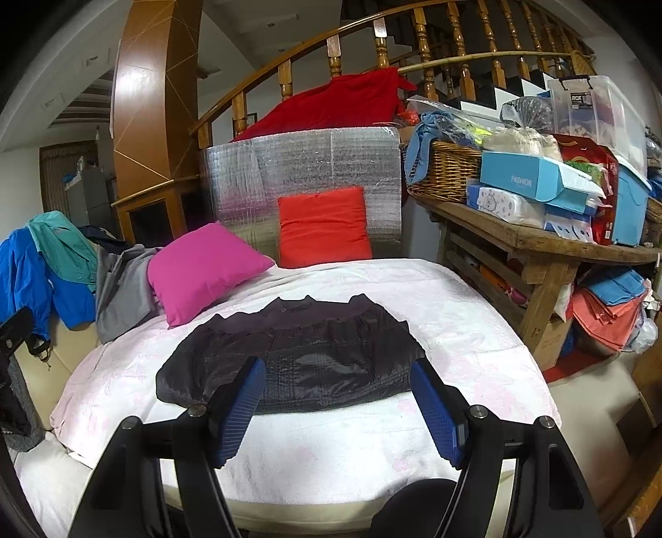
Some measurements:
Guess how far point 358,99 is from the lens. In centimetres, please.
Around 94.7 centimetres.

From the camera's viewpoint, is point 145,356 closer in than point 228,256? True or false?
True

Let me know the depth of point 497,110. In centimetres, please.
Approximately 94.2 centimetres.

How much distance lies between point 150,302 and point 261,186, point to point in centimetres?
Approximately 75.1 centimetres.

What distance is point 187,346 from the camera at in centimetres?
47.1 centimetres.

